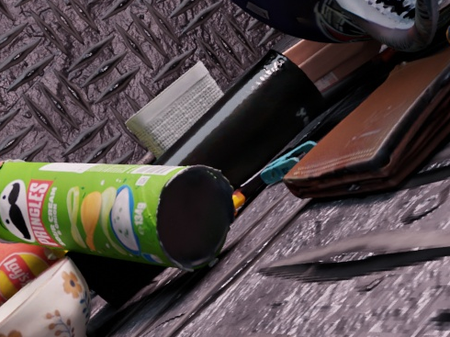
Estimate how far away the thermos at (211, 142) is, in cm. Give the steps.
Opposite edges: (304, 71), (90, 286)
Real size across the line of sight ~ 25.6 cm
Apparent size = sqrt((304 - 90)**2 + (286 - 71)**2) = 303 px
Focal length ~ 840 px
Distance from the camera = focal length * real size / apparent size = 840 * 25.6 / 303 = 71.0 cm
